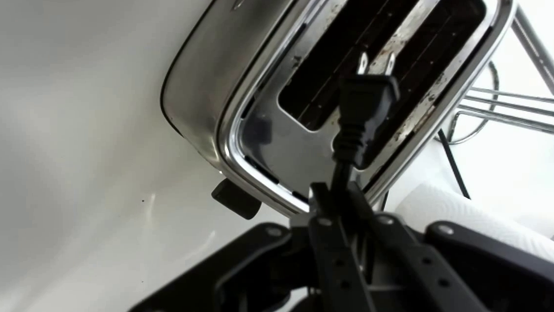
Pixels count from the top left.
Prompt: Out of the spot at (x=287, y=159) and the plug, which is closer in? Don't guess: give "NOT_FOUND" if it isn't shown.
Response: plug

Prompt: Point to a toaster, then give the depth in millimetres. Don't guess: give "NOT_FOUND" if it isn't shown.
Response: (x=255, y=82), 209 mm

